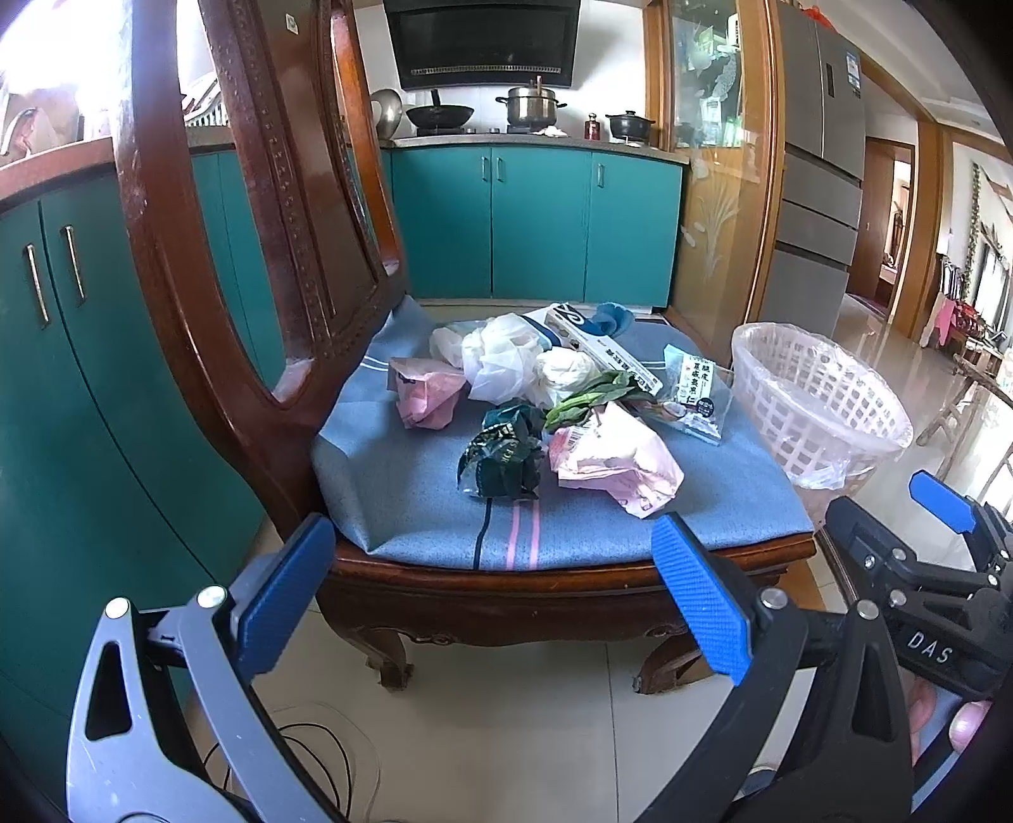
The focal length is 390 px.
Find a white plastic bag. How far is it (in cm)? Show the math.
Location: (501, 352)
Opposite edges: (463, 368), (542, 349)
Apparent size = sqrt((542 - 463)^2 + (368 - 349)^2) = 81 px
True size: about 7.2 cm
Depth = focal length * true size / apparent size = 390 * 7.2 / 81 = 34.7 cm
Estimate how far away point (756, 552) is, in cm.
22.5
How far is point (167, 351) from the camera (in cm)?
14.9
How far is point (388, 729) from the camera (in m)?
0.427
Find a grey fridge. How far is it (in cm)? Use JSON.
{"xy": [799, 258], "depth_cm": 131.1}
